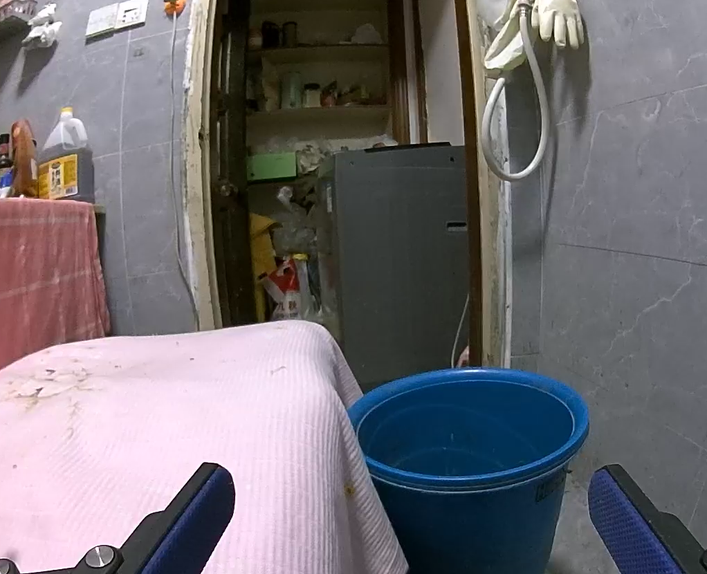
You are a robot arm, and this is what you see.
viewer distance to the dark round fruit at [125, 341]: Not found.
blue bucket in frame: Y.
